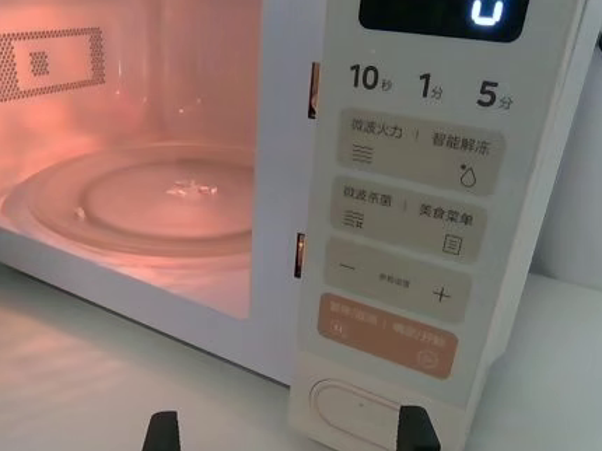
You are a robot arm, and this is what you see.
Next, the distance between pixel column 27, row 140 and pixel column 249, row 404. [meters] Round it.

0.34

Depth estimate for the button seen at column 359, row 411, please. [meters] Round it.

0.25

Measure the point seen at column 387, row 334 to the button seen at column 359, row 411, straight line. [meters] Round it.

0.05

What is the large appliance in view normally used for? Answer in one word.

Heating

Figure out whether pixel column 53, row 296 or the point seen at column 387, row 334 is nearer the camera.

point seen at column 387, row 334

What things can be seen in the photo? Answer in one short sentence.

There is an open microwave with a round turntable, a control panel and a lit display, on a white surface, plus two dark gripper tips.

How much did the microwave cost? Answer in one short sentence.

I can't tell the microwave's price from the photo.

